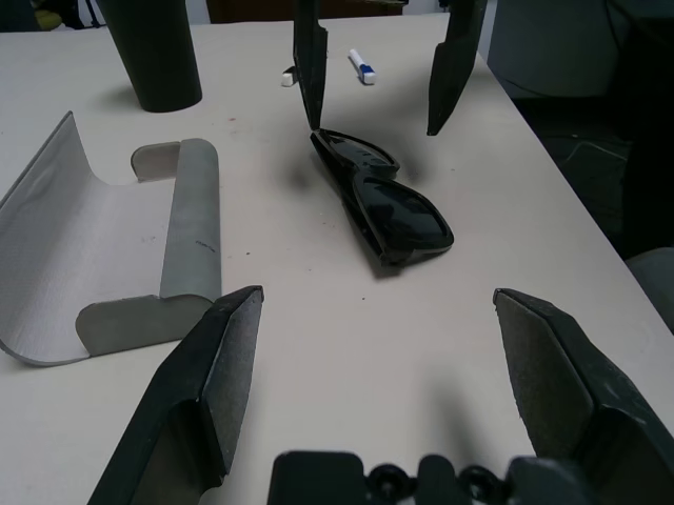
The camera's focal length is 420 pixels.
> How far would I have to move to get from pixel (375, 431) to pixel (45, 71) in a straight line? Report lengths in cm.
61.5 centimeters.
> How far is pixel (328, 74) away from pixel (53, 268)? Report lengths in cm.
34.6 centimeters.
> Give the depth of pixel (310, 356) relative to the camera. Report lengths in cm.
16.8 centimeters.
